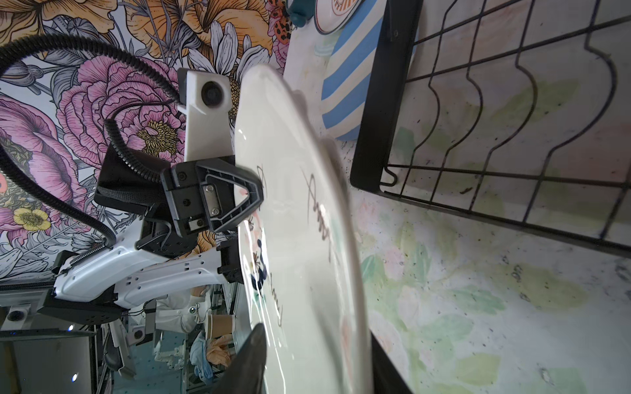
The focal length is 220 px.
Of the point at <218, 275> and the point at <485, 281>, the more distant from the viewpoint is the point at <218, 275>.
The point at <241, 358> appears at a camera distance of 73 mm.
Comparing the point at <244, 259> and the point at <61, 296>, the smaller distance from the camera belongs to the point at <244, 259>.
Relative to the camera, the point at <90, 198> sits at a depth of 580 mm.
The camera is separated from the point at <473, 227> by 209 mm.
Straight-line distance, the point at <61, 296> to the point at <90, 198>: 338 mm.
